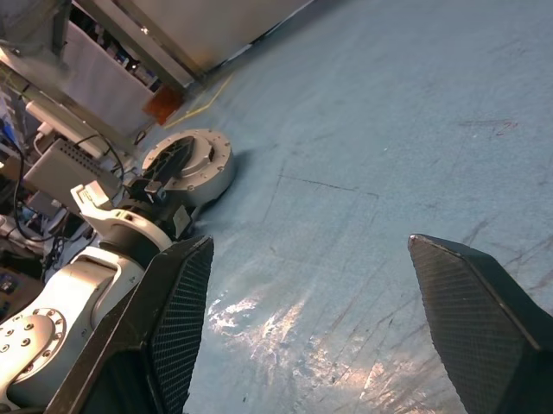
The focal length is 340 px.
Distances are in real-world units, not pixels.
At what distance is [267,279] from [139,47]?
82.2 cm

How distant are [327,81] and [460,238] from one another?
0.853ft

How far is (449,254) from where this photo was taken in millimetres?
81

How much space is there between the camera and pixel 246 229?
0.974 ft

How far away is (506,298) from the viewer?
0.215 ft

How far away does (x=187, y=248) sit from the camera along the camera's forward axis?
0.288ft

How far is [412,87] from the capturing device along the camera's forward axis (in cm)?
24.8

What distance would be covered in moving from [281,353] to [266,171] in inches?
7.42

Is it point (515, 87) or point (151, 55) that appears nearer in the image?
point (515, 87)

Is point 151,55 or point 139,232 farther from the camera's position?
point 151,55

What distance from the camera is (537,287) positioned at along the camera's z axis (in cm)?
12.1

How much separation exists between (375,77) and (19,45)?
2.350ft

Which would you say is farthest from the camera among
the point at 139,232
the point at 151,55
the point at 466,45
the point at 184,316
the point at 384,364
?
the point at 151,55

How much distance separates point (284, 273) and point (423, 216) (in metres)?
0.097

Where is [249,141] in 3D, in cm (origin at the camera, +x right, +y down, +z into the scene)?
(-3.0, -8.1, 42.4)

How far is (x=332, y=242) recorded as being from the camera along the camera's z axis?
214 mm

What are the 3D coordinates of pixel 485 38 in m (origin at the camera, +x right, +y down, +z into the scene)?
(0.139, -0.111, 0.222)

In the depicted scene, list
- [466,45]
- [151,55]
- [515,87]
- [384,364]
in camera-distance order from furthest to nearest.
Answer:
[151,55] > [466,45] > [515,87] > [384,364]

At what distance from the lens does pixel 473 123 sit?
7.35 inches

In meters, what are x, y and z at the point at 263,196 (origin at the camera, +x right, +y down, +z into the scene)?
(-0.009, -0.009, 0.313)

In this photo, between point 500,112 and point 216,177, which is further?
point 216,177

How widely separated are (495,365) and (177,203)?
303 mm

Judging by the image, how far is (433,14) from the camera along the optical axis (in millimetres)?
288
